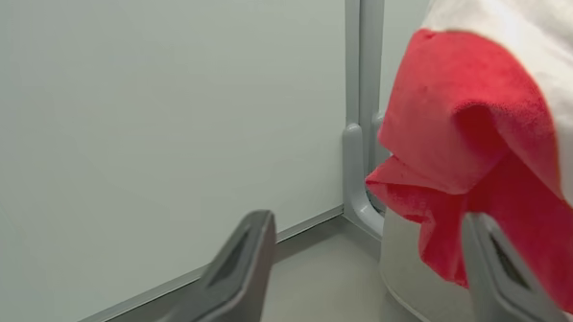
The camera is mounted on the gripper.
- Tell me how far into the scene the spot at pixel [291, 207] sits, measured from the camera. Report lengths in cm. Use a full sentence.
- The spot at pixel [291, 207] lies at roughly 82 centimeters from the camera.
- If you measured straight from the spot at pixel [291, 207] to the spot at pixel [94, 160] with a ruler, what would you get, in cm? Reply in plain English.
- Straight-line distance, the spot at pixel [291, 207] to the spot at pixel [94, 160]: 32 centimeters.
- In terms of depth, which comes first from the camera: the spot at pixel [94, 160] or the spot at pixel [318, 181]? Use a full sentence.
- Between the spot at pixel [318, 181] and the spot at pixel [94, 160], the nearer to the camera turns out to be the spot at pixel [94, 160].
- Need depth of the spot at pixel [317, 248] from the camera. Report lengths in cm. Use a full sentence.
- The spot at pixel [317, 248] appears at a camera distance of 84 centimeters.
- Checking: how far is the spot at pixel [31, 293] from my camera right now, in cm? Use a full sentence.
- The estimated depth of the spot at pixel [31, 293] from the camera is 64 centimeters.
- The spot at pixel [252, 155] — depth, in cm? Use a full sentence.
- The spot at pixel [252, 155] is at a depth of 75 centimeters.
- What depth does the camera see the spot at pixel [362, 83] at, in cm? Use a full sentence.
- The spot at pixel [362, 83] appears at a camera distance of 81 centimeters.
